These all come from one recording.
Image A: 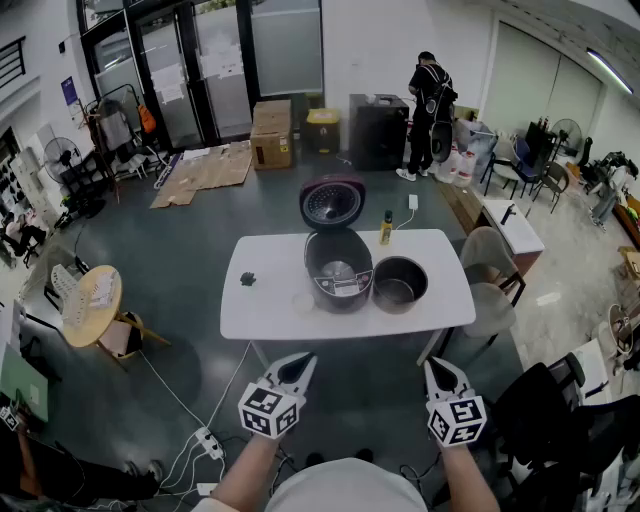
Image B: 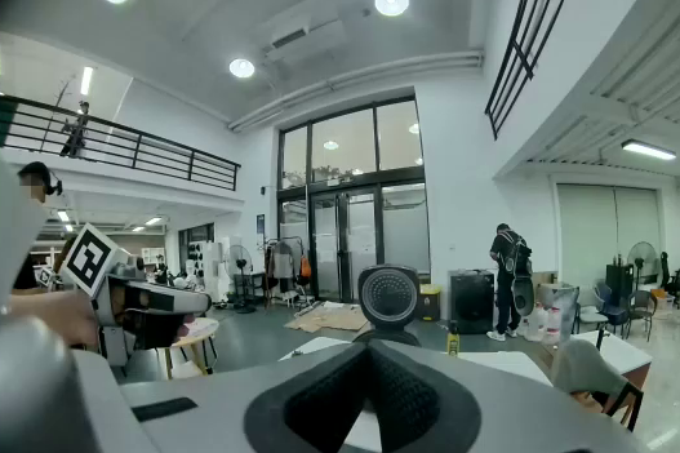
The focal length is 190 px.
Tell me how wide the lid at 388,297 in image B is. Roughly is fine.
252 millimetres
